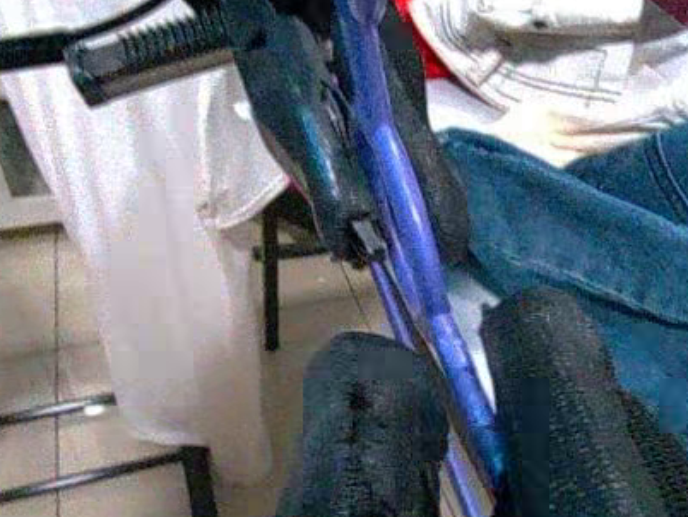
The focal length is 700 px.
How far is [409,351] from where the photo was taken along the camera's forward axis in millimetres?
87

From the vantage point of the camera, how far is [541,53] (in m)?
0.48

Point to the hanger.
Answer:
(409, 255)

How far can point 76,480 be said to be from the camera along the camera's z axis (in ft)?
3.24

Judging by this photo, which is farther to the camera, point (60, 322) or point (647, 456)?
point (60, 322)

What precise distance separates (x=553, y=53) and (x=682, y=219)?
196mm

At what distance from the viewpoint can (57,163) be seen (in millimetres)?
822

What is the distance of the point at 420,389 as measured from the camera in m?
0.08

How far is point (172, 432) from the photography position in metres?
1.00

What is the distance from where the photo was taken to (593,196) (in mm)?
301

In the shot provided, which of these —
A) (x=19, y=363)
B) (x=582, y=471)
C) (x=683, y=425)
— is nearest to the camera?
(x=582, y=471)

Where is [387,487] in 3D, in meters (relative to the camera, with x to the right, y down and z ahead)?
(0.004, 0.022, 0.064)

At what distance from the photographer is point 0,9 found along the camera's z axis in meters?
0.74

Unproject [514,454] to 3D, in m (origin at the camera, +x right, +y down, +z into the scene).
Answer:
(0.018, 0.021, 0.070)

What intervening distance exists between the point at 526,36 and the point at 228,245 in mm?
412

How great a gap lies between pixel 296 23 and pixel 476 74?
39.0cm

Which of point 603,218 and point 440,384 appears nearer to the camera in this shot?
point 440,384
